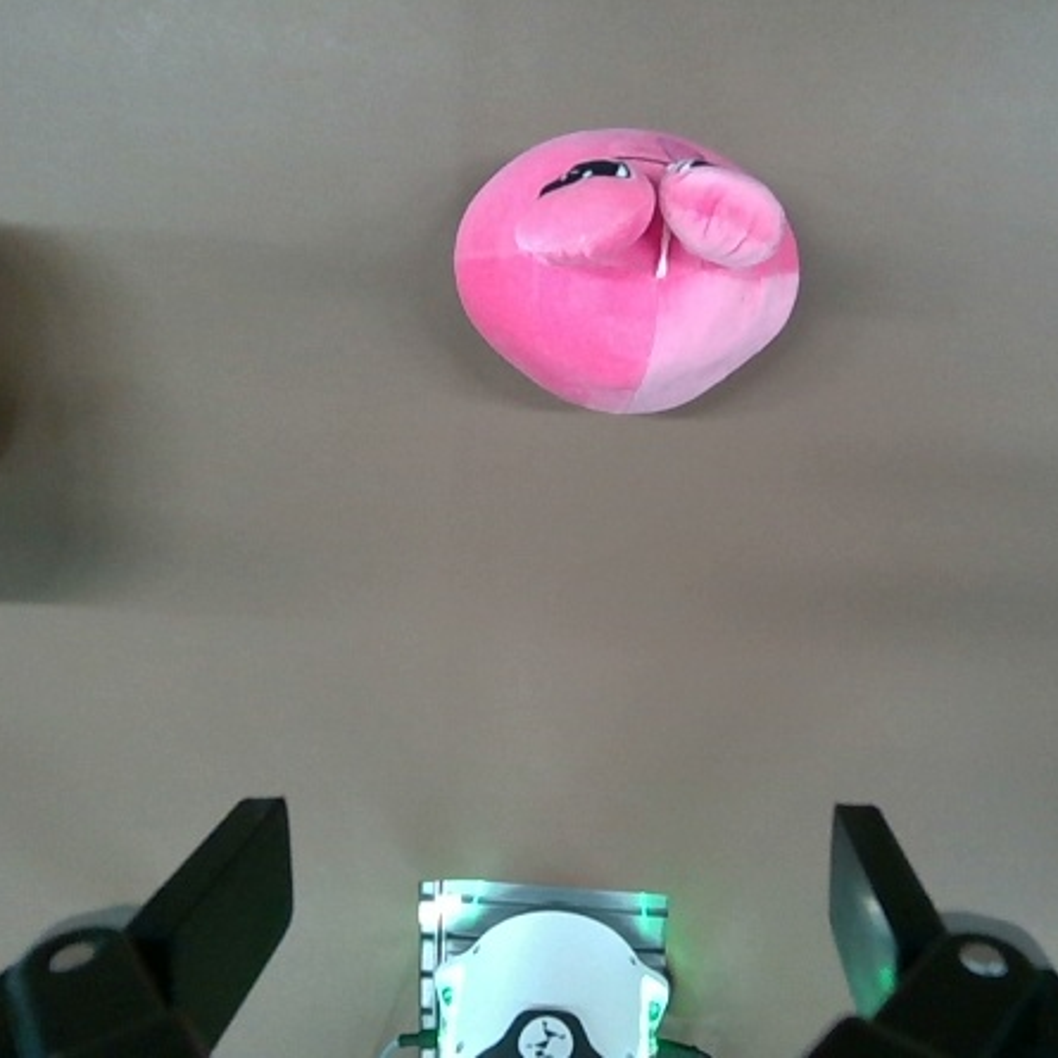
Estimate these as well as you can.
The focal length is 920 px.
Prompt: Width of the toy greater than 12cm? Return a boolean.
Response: True

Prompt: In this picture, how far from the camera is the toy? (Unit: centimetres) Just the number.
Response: 41

